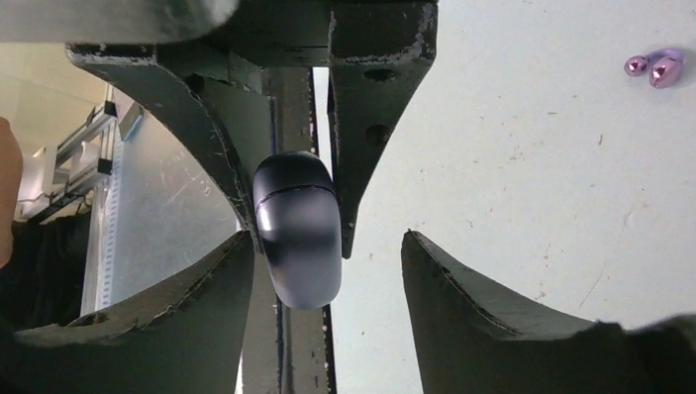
The spot at pixel (x=444, y=330) closer than the spot at pixel (x=563, y=62)? Answer yes or no.
Answer: Yes
What's the range from the camera to the spot at pixel (x=25, y=251)? Reply in plain English.
Answer: It's about 87.6 cm away.
I'd like the distance from the camera to the spot at pixel (x=71, y=34). Reply in plain English.
Answer: It's about 4.5 cm away.
